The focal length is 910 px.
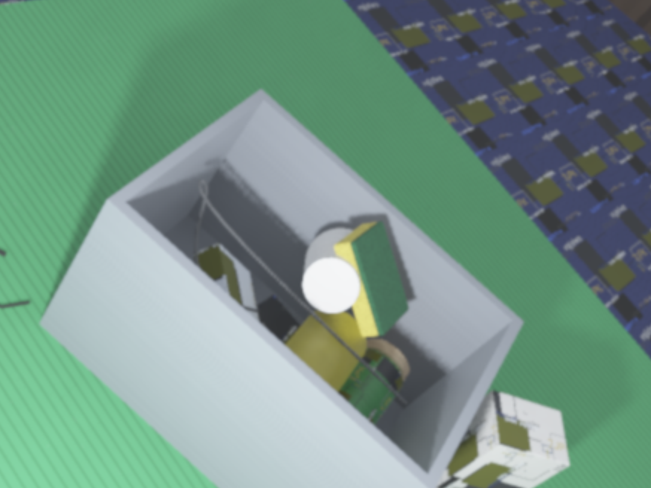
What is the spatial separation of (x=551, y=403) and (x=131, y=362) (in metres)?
0.624

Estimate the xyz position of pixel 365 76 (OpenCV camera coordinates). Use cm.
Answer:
(6.6, -27.7, 149.4)

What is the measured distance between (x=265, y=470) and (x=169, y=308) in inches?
7.47

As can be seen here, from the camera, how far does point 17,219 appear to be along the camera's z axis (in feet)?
3.309

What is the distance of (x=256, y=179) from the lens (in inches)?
41.13

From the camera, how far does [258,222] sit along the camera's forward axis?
1.078 meters

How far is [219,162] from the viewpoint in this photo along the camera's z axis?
1046 millimetres

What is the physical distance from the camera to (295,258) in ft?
3.541

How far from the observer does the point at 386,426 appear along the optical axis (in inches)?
43.11

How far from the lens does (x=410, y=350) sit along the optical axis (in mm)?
1068

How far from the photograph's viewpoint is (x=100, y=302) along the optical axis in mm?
882

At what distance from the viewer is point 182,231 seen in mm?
1111

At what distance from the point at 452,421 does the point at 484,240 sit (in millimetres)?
572

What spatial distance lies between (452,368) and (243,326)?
339 millimetres

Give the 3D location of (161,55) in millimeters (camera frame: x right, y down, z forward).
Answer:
(-231, -266, 1277)

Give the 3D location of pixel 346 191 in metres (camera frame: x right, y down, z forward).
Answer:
(0.023, -0.058, 0.992)
